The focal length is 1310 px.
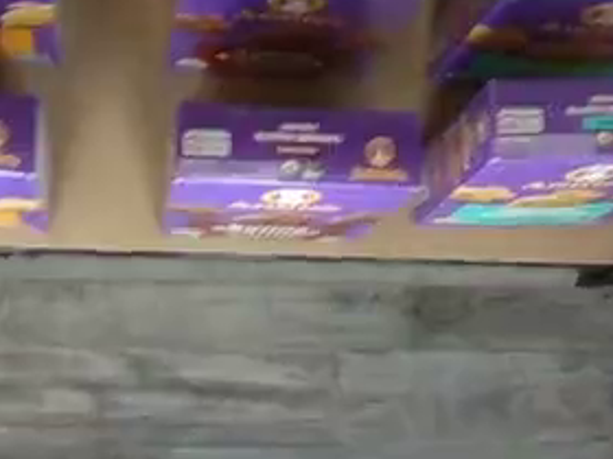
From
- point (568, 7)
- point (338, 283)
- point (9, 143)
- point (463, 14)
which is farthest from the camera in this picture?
point (338, 283)

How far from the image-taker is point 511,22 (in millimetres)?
822

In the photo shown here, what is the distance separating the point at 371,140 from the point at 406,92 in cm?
21.1

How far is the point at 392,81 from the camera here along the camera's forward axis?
942 millimetres

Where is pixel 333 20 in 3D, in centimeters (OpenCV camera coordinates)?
(1.6, -12.7, 81.3)

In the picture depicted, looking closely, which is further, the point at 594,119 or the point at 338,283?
the point at 338,283

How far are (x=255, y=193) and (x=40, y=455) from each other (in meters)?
0.318

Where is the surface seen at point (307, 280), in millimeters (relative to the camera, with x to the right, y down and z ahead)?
(1, 39, 1001)

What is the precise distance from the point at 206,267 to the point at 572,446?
1.011 feet

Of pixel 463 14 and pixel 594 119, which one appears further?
pixel 463 14

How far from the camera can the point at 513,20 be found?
81.8 cm

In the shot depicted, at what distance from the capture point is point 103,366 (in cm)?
97.0

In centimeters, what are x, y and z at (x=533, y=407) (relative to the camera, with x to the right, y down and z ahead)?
(17.1, 13.5, 101.2)

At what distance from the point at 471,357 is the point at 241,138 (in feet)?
1.167

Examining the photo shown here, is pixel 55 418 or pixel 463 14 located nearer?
pixel 463 14

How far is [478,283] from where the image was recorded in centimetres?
102.0

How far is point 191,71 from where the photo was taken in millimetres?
931

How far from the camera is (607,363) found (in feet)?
3.363

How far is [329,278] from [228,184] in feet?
0.909

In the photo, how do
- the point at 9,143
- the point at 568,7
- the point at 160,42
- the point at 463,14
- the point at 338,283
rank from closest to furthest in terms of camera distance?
the point at 9,143, the point at 568,7, the point at 463,14, the point at 160,42, the point at 338,283

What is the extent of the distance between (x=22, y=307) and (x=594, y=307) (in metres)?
0.435

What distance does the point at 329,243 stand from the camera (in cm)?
94.6

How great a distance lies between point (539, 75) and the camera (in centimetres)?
92.7
